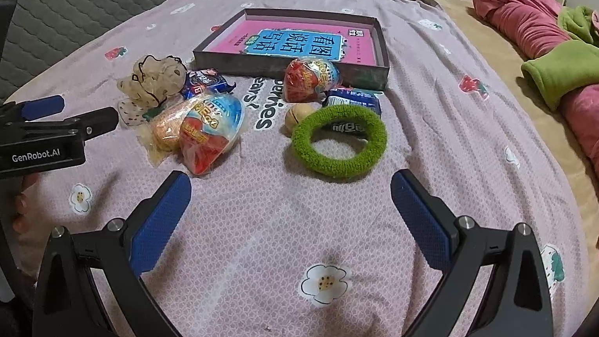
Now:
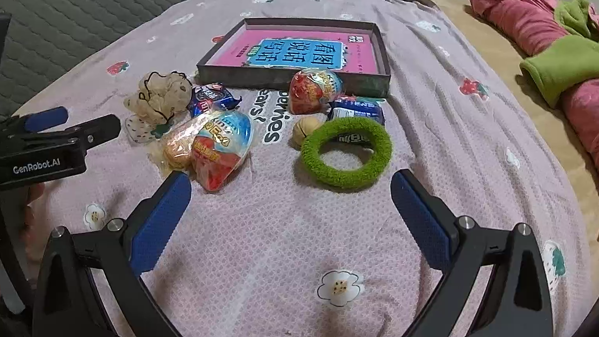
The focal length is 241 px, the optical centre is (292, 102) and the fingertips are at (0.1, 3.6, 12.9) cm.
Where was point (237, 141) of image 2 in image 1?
[226, 124]
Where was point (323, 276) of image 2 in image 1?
[309, 269]
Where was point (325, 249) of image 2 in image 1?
[312, 241]
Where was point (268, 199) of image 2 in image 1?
[255, 186]
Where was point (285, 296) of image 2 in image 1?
[266, 288]
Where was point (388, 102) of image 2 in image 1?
[385, 95]
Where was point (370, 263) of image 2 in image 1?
[360, 259]
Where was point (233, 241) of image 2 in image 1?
[215, 228]
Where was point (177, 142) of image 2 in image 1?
[167, 124]
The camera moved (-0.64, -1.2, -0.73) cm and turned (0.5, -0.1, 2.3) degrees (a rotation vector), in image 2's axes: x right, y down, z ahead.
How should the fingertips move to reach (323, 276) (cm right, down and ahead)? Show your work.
In image 1: (309, 269)
Lens distortion: too large to triangulate
Depth ≈ 13.7 cm
Right of the camera ≈ 2.2 cm
Down from the camera ≈ 12.3 cm
Offset = (right, down, depth) - fingertips = (2.2, 12.3, 13.7) - (0.1, 3.6, 12.9) = (2.1, 8.7, 0.8) cm
Between the fingers? no
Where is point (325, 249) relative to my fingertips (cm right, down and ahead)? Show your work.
In image 1: (312, 241)
Lens distortion: too large to triangulate
Depth ≈ 15.4 cm
Right of the camera ≈ 2.4 cm
Down from the camera ≈ 10.9 cm
Offset = (right, down, depth) - fingertips = (2.4, 10.9, 15.4) - (0.1, 3.6, 12.9) = (2.3, 7.3, 2.5) cm
Between the fingers? no
